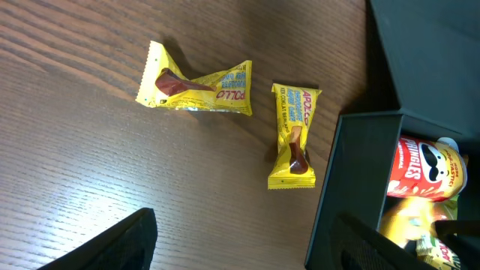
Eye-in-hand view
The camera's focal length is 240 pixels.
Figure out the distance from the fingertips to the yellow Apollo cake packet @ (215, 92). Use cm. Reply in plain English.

Around 14 cm to the yellow Apollo cake packet @ (215, 92).

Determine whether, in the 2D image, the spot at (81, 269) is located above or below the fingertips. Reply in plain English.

In the 2D image, the spot at (81, 269) is below the fingertips.

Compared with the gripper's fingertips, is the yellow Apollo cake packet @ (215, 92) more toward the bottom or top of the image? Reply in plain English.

The yellow Apollo cake packet @ (215, 92) is closer to the top edge than the gripper's fingertips.

